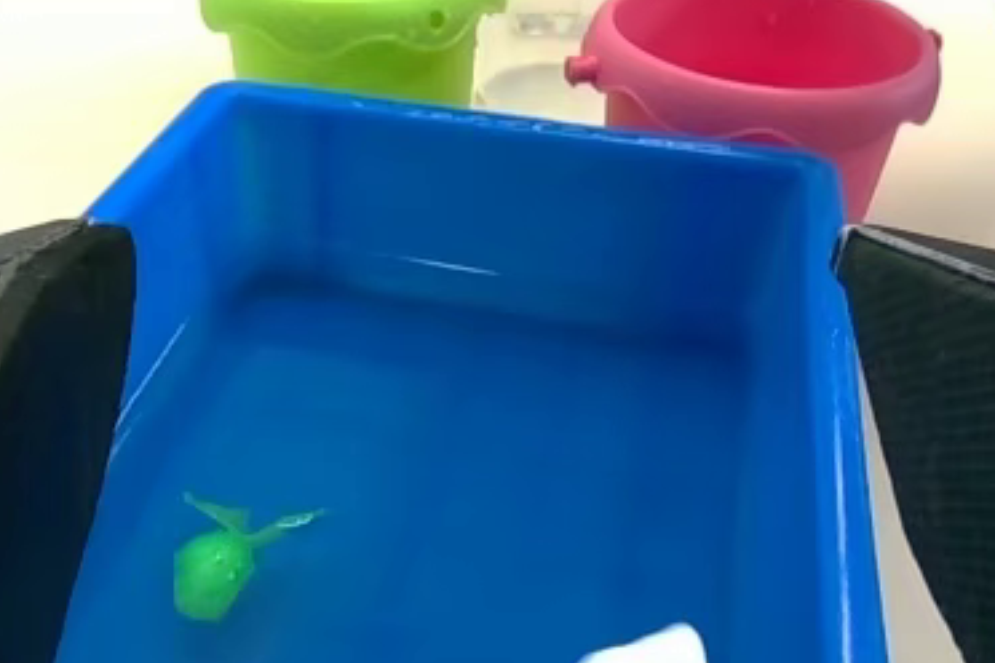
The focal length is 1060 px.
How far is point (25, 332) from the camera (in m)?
0.069
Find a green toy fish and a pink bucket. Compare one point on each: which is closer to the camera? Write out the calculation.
Green toy fish: at (212, 565), depth ≈ 24.4 cm
Pink bucket: at (747, 57), depth ≈ 39.7 cm
Compare the depths: 24.4 < 39.7
Closer to the camera: green toy fish
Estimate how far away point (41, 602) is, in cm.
7.3
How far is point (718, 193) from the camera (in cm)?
30.1
